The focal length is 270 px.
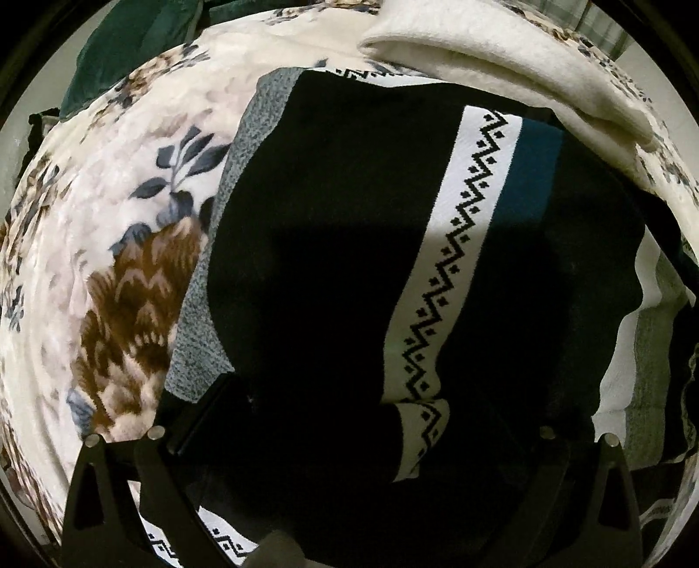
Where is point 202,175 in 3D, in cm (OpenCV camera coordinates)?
(-8.0, -6.5, 11.7)

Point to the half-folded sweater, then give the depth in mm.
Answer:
[331, 218], 95 mm

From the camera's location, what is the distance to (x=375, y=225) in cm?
9.4

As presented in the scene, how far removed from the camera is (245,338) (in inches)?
3.76

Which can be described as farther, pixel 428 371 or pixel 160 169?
pixel 160 169

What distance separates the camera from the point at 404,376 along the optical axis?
92 mm

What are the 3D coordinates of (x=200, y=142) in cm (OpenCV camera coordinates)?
(-9.2, -9.4, 12.4)

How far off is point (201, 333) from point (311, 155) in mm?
86

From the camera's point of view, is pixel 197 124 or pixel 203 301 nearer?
pixel 203 301

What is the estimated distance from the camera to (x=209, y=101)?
135 mm

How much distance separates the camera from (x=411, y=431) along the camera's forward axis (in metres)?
0.083

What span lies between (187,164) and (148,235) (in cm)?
4.8

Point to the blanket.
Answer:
(109, 196)

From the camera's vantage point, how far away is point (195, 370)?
0.096 m

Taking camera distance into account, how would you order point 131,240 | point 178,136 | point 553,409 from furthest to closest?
1. point 178,136
2. point 131,240
3. point 553,409

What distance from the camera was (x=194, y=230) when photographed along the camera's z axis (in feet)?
0.357

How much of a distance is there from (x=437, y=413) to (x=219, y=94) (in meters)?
0.235

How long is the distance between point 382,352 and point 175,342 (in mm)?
87

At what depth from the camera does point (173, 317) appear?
98 mm
